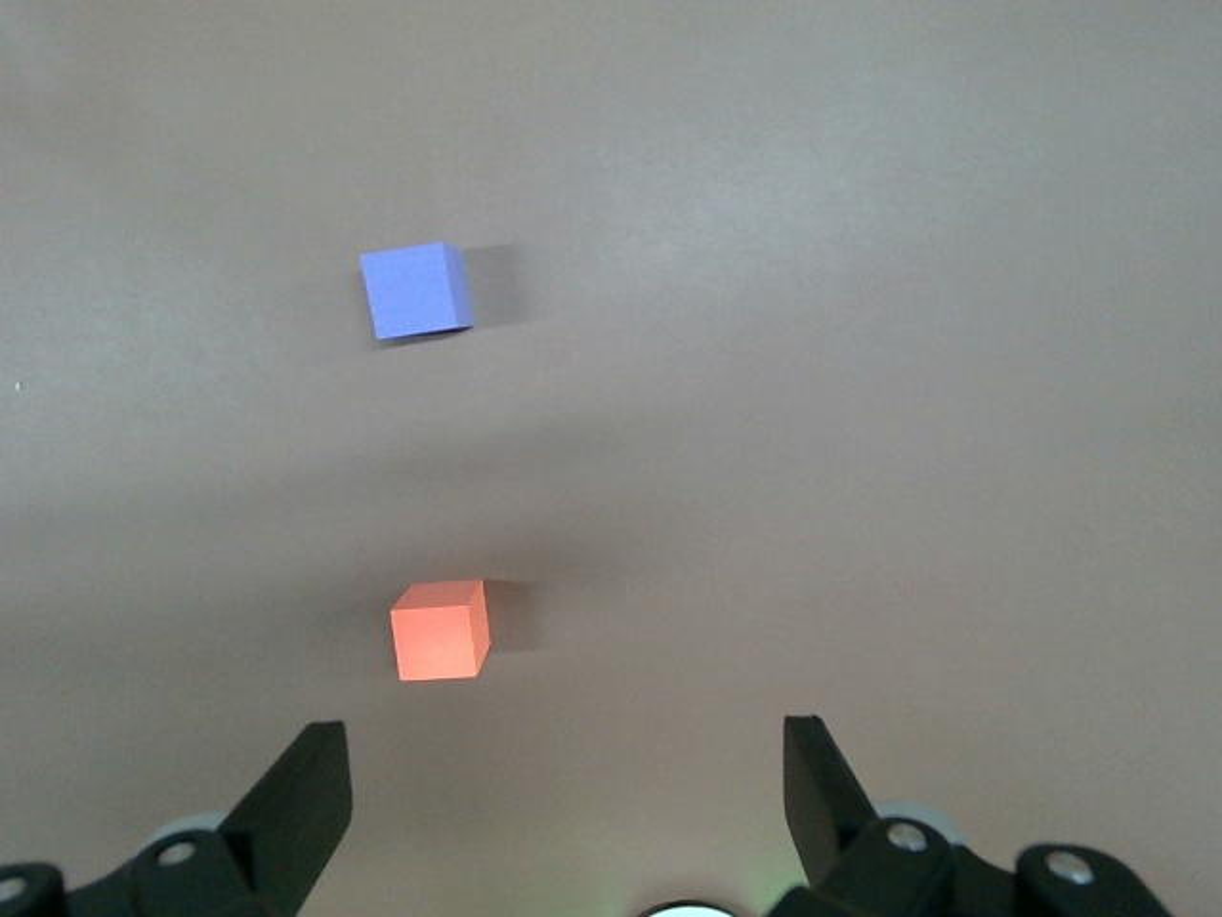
the orange block at (440, 619) span across = 7cm
measured depth of the orange block at (440, 619) = 57cm
the orange block at (440, 619)–the blue block at (417, 291) distance = 25cm
